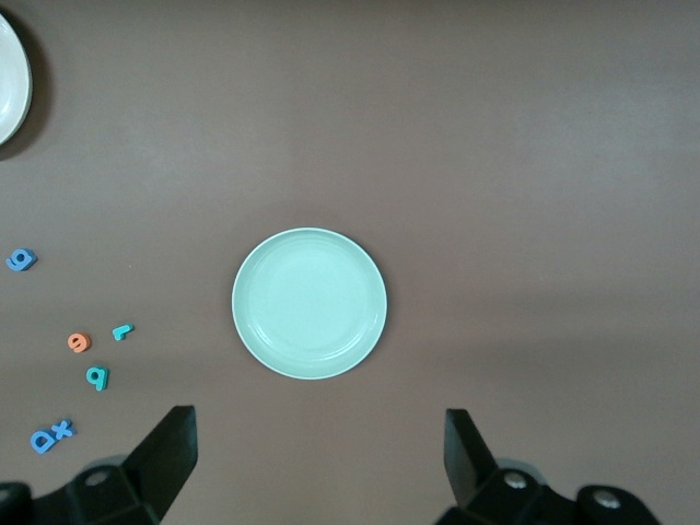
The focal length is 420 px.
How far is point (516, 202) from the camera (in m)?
0.541
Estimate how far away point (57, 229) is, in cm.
56.1
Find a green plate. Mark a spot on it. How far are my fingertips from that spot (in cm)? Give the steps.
Where the fingertips would meet: pixel (324, 418), depth ≈ 16.4 cm
Green plate: pixel (310, 292), depth ≈ 55.7 cm
Forward = object depth − fingertip depth = 55.7 − 16.4 = 39.3 cm
Right of the fingertips ≈ -4.5 cm
Down from the fingertips ≈ -2.3 cm
Total distance = √(forward² + right² + down²) = √(39.3² + (-4.5)² + (-2.3)²) = 39.6 cm
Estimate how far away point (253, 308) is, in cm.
55.8
